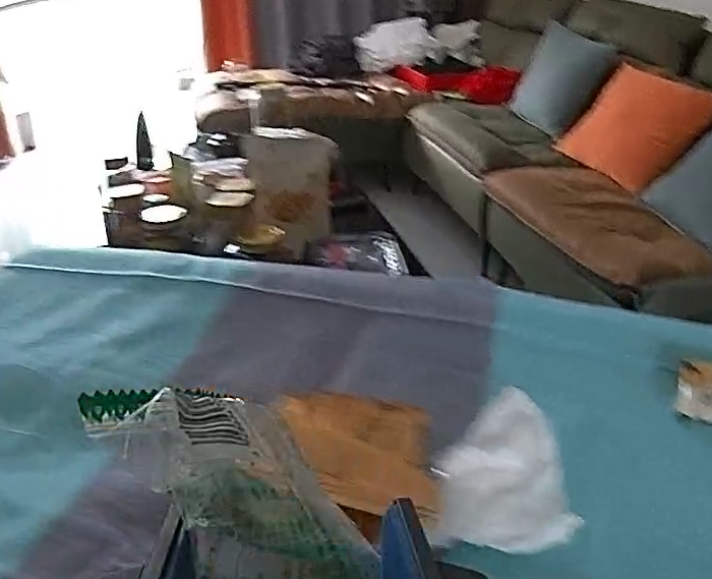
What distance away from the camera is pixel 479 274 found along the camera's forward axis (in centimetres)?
200.9

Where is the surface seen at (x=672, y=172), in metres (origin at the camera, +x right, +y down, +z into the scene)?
(0.861, -0.336, 1.525)

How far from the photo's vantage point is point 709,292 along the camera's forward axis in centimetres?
111.8

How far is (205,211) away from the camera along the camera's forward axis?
3.706ft

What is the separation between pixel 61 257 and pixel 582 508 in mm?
412

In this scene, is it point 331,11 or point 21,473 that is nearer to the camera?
point 21,473

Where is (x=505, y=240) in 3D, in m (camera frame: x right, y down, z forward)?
(0.414, -0.141, 1.706)

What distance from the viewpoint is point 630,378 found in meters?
0.340

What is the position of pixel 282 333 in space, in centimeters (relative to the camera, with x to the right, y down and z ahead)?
(-4.4, 2.6, 37.2)

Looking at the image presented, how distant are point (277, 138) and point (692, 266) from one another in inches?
35.60

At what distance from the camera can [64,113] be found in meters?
3.931

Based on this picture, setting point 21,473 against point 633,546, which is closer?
point 633,546

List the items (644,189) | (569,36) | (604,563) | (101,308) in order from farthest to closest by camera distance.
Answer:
(569,36) > (644,189) > (101,308) > (604,563)

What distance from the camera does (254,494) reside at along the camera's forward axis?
3.95 inches

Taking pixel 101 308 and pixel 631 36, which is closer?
pixel 101 308

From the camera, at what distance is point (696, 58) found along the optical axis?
5.715ft

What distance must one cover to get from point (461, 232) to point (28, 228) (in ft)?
6.076

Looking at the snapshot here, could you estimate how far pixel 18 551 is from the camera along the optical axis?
22.4 centimetres

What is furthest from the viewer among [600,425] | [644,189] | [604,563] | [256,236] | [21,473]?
[644,189]

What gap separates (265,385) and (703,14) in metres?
2.279

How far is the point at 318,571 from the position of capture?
0.333 ft

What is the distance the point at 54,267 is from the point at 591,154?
1.689m

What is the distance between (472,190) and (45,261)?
1.557 meters
